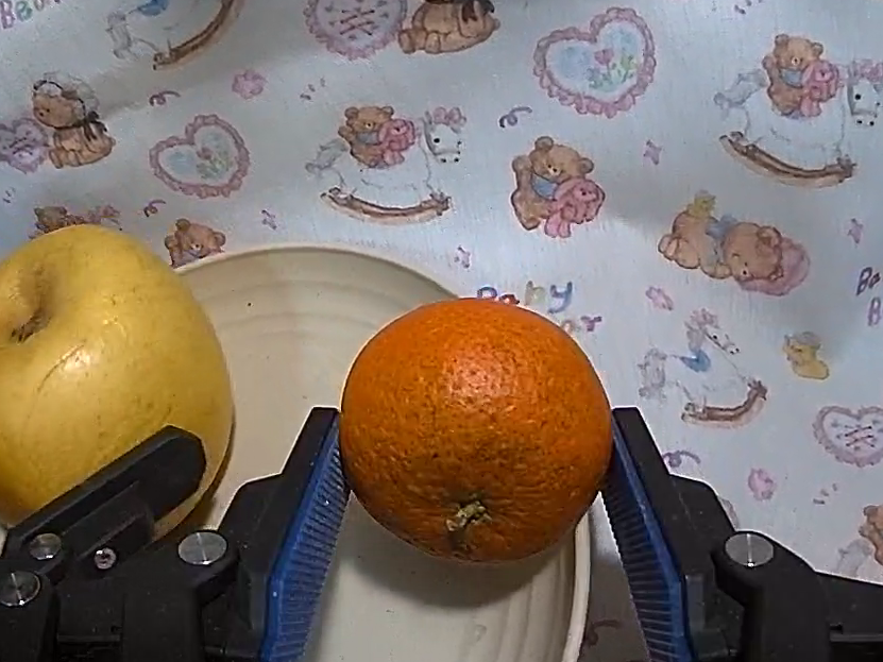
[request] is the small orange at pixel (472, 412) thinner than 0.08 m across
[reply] yes
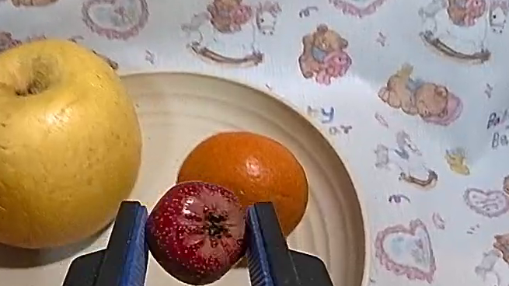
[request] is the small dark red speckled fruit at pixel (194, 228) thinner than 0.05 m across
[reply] yes
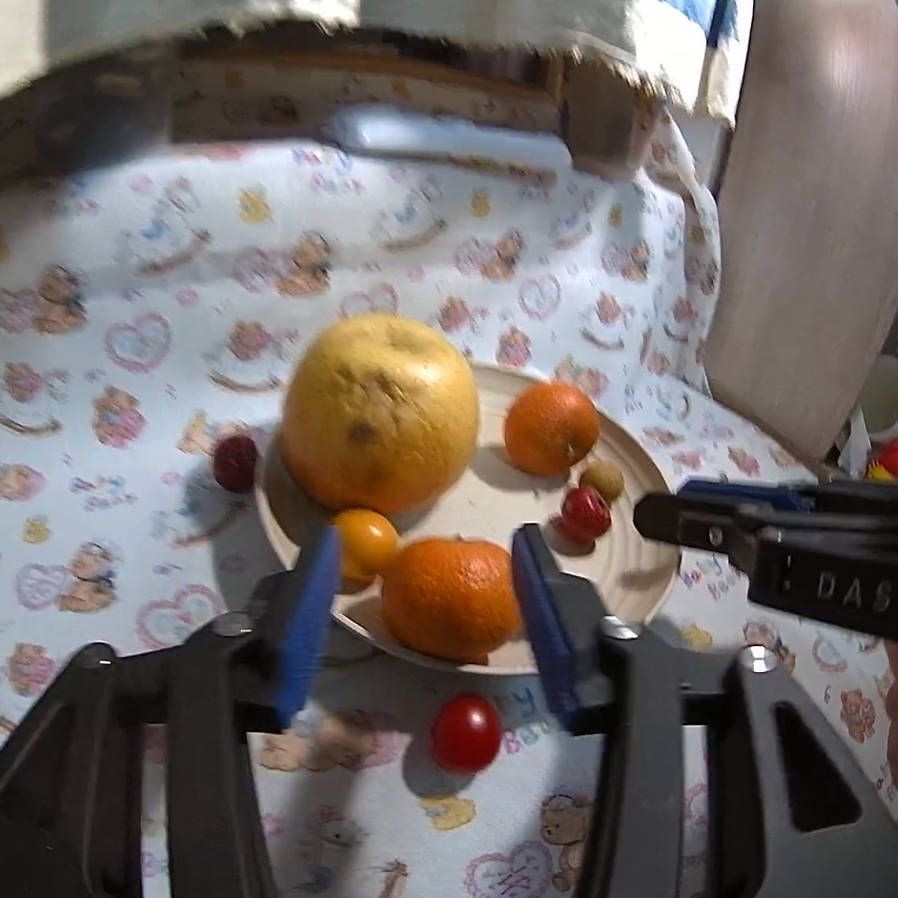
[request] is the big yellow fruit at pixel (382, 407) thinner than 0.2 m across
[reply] yes
